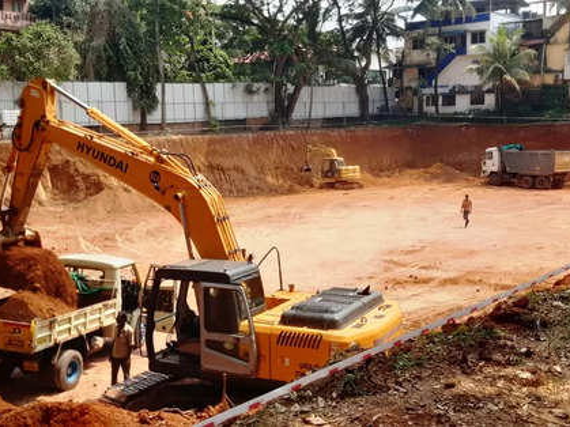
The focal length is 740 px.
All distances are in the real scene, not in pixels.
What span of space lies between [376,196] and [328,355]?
29.9m

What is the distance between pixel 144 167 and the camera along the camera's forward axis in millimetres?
12378

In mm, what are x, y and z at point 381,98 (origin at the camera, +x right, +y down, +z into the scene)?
(7466, -8885, 56839)

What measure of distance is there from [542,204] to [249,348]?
27379 mm

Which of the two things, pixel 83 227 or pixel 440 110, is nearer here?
pixel 83 227

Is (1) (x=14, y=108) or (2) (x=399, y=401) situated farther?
(1) (x=14, y=108)

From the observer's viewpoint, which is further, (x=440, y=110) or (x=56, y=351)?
(x=440, y=110)

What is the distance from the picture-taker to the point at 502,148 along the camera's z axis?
4046 cm

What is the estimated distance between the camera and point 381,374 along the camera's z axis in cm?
672

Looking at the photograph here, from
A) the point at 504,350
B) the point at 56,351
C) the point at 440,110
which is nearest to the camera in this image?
the point at 504,350

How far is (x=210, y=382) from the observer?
8974 millimetres

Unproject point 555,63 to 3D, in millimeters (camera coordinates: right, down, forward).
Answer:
(19316, -10726, 52299)

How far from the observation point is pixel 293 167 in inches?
1649

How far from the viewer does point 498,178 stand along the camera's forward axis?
40.5m

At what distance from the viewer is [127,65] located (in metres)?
38.8

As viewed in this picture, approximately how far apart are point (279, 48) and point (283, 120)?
525 cm

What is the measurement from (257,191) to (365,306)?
3028 centimetres

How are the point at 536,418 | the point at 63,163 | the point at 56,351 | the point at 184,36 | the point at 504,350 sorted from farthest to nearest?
the point at 184,36
the point at 63,163
the point at 56,351
the point at 504,350
the point at 536,418

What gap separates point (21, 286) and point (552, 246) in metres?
16.1

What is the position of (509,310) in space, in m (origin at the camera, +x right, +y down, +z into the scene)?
(2.56, 1.11, 8.37)

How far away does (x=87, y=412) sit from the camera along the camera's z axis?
6.30 metres

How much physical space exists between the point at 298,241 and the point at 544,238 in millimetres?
8229

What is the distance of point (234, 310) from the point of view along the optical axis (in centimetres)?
854
